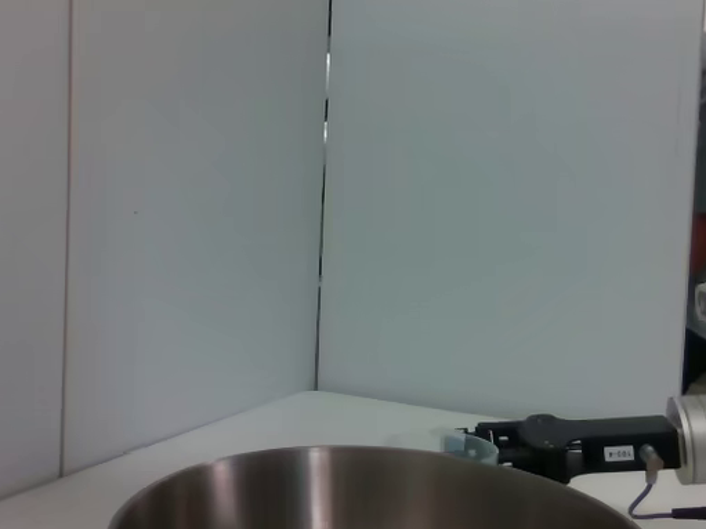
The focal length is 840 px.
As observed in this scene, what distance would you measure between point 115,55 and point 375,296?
426 millimetres

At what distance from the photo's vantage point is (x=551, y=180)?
89.7cm

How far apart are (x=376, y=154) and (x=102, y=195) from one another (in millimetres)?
387

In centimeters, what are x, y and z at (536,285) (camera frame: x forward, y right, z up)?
(90.5, 19.4, -2.2)

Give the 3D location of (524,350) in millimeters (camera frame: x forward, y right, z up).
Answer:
(911, 182, -92)

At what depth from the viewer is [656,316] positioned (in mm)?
858

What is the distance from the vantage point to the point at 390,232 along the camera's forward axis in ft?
3.201

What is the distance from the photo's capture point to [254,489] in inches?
16.77

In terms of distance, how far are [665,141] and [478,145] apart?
187 millimetres

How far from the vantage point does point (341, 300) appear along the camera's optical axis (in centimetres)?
100.2

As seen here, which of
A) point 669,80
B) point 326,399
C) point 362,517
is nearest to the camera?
point 362,517

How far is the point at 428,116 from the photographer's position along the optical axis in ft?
3.131

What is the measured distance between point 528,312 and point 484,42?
0.977ft

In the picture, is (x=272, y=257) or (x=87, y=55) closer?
(x=87, y=55)

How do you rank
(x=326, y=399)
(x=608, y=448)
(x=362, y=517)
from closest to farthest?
(x=362, y=517), (x=608, y=448), (x=326, y=399)

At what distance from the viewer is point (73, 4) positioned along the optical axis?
0.644 metres

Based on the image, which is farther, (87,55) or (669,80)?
(669,80)

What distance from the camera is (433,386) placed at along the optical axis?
95.4 cm

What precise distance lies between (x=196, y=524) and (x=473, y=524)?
0.448 ft

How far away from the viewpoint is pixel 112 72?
68.4cm

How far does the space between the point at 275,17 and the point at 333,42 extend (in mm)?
121

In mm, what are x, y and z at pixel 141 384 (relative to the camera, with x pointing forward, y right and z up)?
(735, -186, -106)

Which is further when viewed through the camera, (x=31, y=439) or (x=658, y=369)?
(x=658, y=369)
